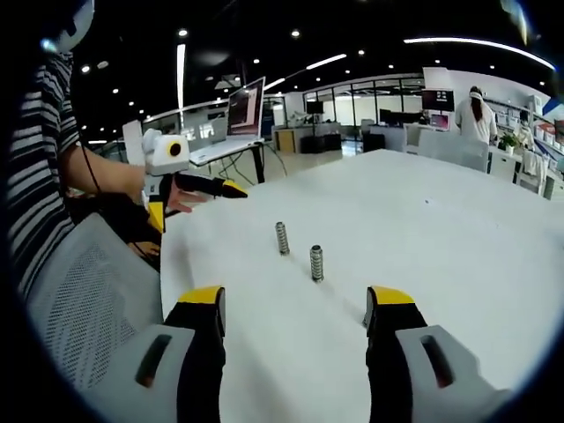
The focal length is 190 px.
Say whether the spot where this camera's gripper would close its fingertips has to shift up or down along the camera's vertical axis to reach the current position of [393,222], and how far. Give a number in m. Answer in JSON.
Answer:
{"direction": "up", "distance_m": 0.034}

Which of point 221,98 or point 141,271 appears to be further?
point 221,98

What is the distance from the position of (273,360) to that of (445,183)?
69.9 cm

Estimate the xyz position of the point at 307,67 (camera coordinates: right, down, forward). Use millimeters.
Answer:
(525, -4024, 4190)

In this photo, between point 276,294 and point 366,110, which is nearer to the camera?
point 276,294

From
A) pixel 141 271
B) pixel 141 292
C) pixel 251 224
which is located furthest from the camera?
pixel 251 224

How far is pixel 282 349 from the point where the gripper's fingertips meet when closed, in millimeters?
94

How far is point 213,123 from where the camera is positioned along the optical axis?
4676 millimetres

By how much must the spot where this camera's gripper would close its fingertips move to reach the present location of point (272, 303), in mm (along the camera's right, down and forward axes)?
(-26, 60, 93)

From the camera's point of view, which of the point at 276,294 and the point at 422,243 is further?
the point at 422,243

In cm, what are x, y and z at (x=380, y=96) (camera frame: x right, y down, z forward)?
(270.6, -335.4, 436.5)

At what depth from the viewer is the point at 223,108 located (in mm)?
4825

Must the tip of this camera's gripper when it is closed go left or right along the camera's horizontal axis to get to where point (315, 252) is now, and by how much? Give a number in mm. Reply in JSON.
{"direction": "right", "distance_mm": 29}

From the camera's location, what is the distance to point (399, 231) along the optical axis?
1.022 ft

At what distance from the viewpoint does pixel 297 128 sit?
486.4cm

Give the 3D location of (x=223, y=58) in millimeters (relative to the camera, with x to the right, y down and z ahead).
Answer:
(-1558, -3544, 3137)

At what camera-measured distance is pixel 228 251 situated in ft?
1.094

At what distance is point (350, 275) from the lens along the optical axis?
0.799 feet

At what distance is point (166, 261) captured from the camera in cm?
31.8

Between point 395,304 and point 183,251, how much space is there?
1.280 feet

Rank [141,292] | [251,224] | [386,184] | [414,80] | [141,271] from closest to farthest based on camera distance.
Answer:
[141,292] → [141,271] → [251,224] → [386,184] → [414,80]

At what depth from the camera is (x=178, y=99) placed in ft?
13.724

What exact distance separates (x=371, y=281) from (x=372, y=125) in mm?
5072

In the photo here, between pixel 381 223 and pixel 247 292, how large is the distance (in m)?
0.283

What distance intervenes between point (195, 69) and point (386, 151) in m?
4.742

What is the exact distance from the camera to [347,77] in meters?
4.626

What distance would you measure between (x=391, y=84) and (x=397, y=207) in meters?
5.773
